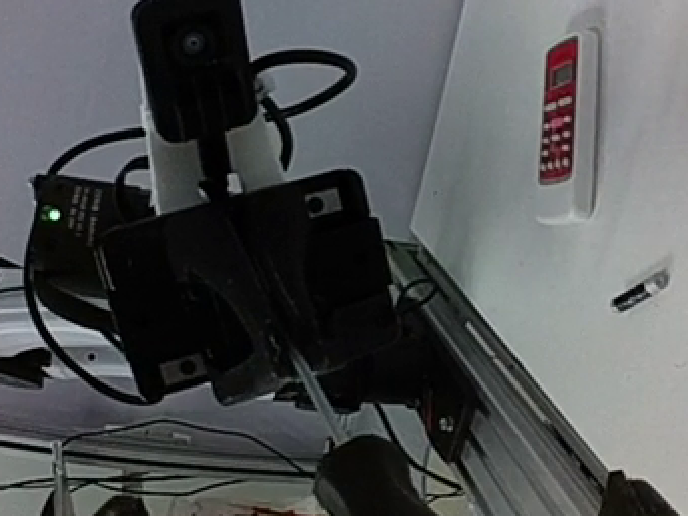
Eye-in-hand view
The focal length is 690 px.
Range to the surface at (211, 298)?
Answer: 23.2 cm
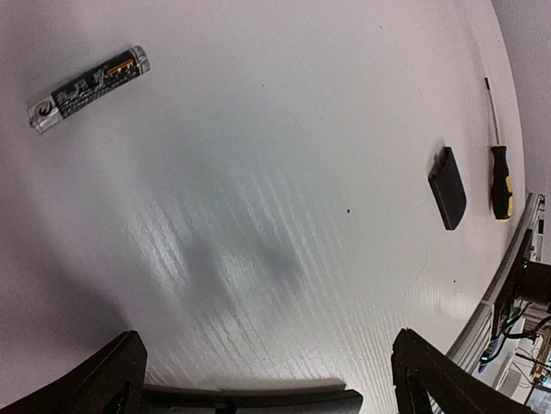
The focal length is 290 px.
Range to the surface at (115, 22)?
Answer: 8.1 cm
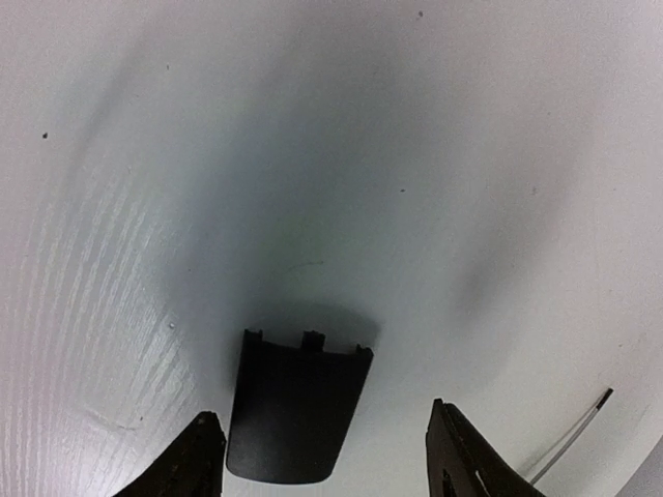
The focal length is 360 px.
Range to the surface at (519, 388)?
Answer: 12.3 cm
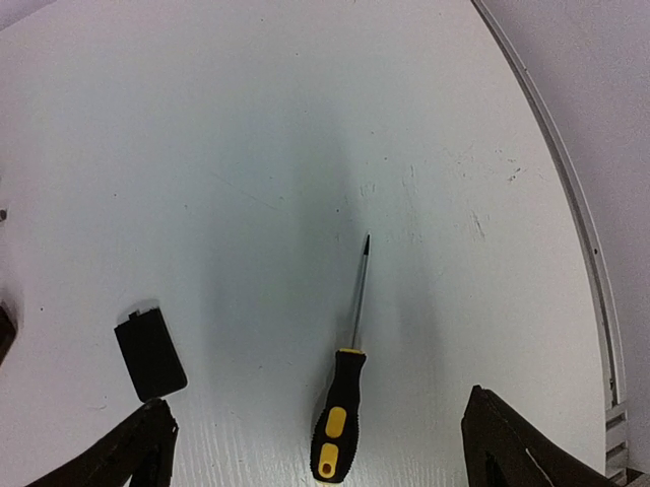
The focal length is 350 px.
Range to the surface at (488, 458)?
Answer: 7.8 cm
